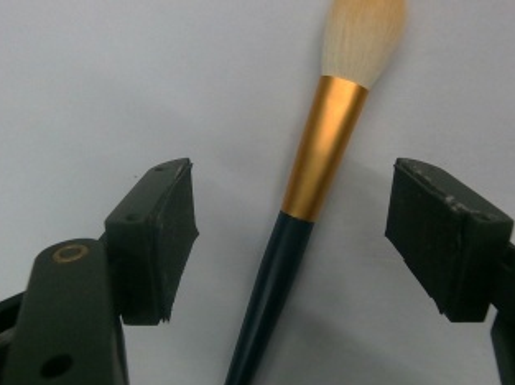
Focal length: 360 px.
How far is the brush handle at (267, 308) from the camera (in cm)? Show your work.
Actual size ≈ 1.1 cm
Endpoints: (250, 302), (279, 312)
Size in pixels = √((279 − 250)² + (312 − 302)²) = 31 px
Distance from the camera = focal length × actual size / size in pixels = 360 × 1.1 / 31 = 12.8 cm
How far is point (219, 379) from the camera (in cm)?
13.5
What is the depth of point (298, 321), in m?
0.13
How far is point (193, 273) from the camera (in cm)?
13.3
